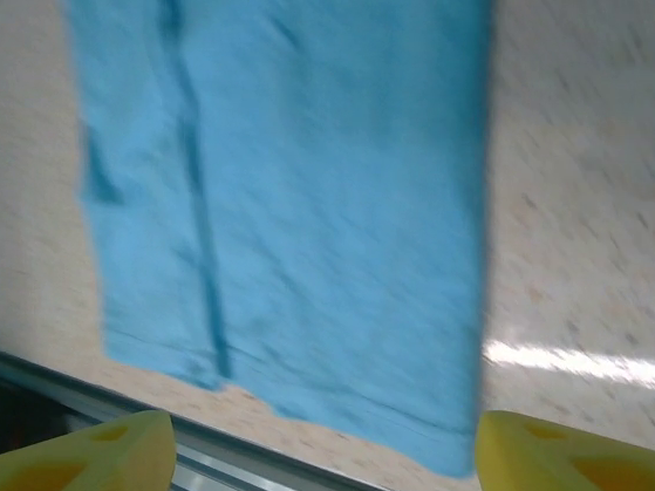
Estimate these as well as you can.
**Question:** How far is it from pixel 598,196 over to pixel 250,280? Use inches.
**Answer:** Approximately 6.4 in

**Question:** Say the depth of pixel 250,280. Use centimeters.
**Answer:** Approximately 24.3 cm

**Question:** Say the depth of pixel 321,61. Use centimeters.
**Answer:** Approximately 19.3 cm

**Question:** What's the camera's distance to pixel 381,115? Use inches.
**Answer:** Approximately 7.3 in

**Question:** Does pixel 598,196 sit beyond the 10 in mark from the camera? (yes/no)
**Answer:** No

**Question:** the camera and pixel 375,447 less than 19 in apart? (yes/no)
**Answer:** Yes

